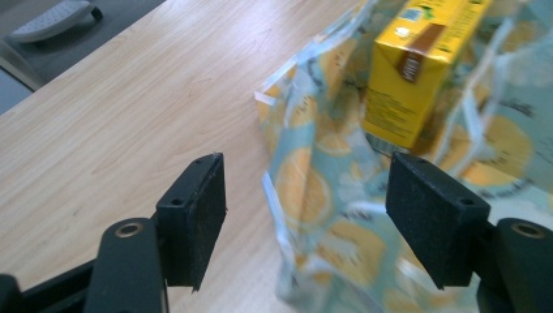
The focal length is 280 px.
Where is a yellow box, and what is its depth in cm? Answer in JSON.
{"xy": [421, 42], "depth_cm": 14.8}
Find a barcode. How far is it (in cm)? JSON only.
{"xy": [411, 14], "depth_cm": 15.8}
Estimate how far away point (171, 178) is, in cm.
26.5
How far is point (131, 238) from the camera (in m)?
0.06
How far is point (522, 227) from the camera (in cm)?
6.4
